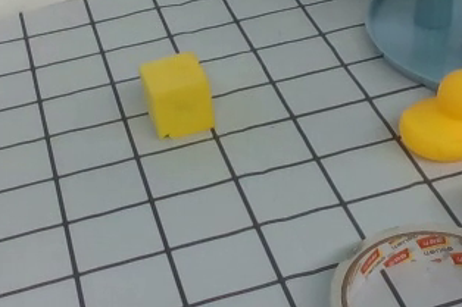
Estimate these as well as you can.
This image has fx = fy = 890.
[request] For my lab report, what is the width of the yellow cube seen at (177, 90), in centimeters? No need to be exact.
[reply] 4
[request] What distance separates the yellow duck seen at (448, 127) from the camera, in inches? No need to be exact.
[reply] 19
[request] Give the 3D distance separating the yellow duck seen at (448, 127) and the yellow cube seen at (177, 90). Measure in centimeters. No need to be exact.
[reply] 15
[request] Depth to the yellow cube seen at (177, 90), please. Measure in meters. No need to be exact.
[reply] 0.52
